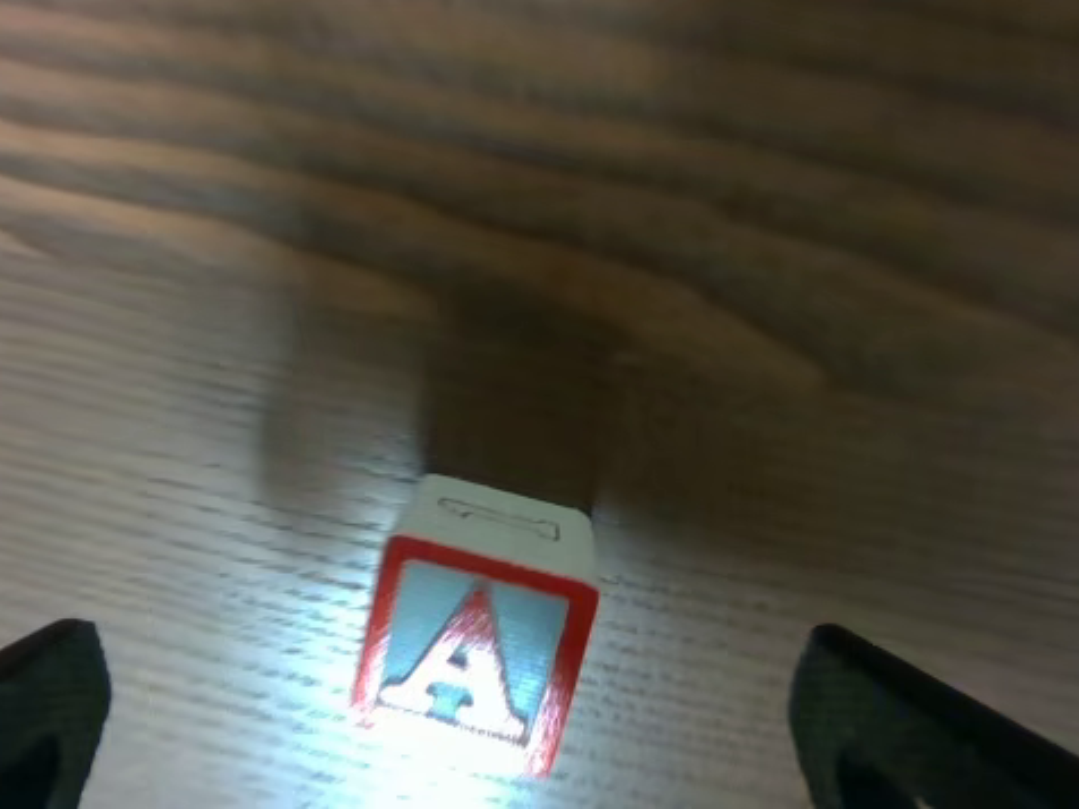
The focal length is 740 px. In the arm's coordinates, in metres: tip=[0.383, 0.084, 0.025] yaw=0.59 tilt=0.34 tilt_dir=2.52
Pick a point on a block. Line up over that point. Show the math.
Block: at (486, 601)
Where the gripper would land: (439, 648)
Offset right in the picture ≈ 0.006 m
Offset up in the picture ≈ 0.008 m
Picture right, in the arm's axes = (cos(yaw), sin(yaw)) = (cos(0.59), sin(0.59)) = (0.831, 0.556)
Picture up, in the arm's axes = (-sin(yaw), cos(yaw)) = (-0.556, 0.831)
Move = offset right × picture right + offset up × picture up = 0.006 × (0.831, 0.556) + 0.008 × (-0.556, 0.831) = (0.001, 0.010) m
New position = tip + move = (0.383, 0.084) + (0.001, 0.010) = (0.384, 0.094) m
Length of the move = √(0.001² + 0.010²) = 0.010 m
Lined up before moving (within 0.02 m)? 0.010 < 0.02, so yes
